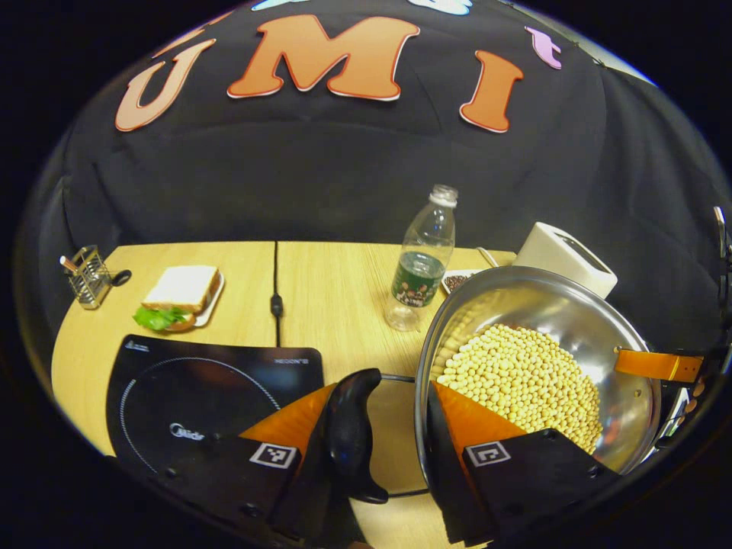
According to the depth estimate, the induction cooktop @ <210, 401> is 15 centimetres from the camera.
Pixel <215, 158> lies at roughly 38 centimetres from the camera.
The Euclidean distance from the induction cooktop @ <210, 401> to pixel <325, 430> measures 15 centimetres.
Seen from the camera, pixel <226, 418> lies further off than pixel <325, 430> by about 6 centimetres.
